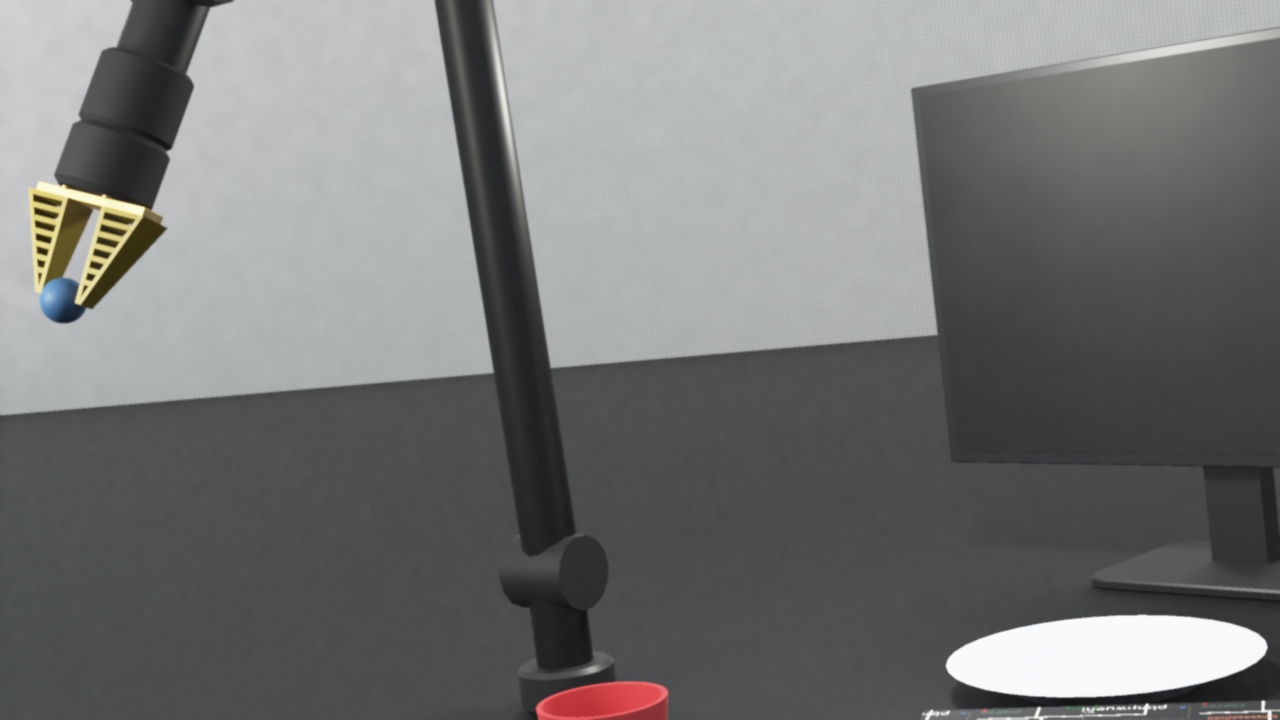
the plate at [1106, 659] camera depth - 1.46 metres
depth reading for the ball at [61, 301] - 1.18 metres
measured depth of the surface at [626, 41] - 4.97 metres
